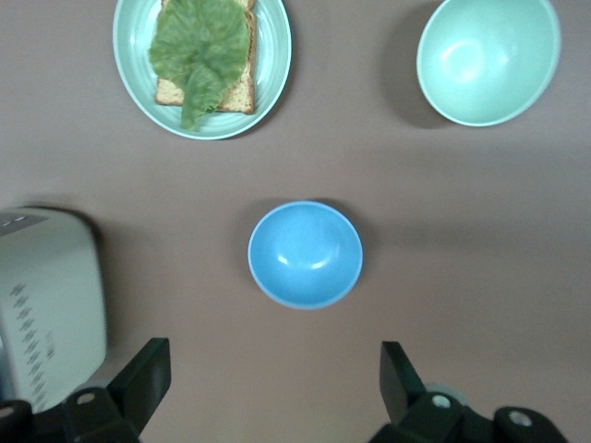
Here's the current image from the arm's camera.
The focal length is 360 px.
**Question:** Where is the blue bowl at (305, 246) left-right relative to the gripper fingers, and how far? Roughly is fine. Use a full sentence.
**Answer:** The horizontal offset in the image from the tool tip to the blue bowl at (305, 246) is 2 centimetres to the right.

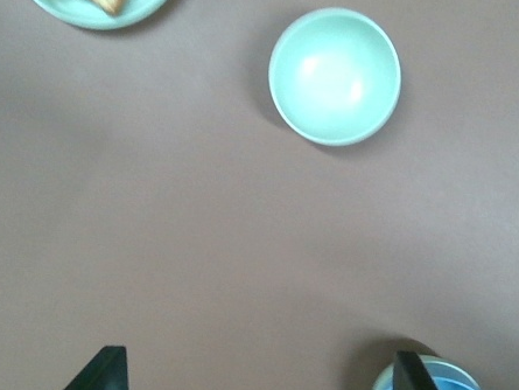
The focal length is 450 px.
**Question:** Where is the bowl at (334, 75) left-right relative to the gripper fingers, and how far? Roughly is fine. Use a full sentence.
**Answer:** The horizontal offset in the image from the tool tip to the bowl at (334, 75) is 6 centimetres to the right.

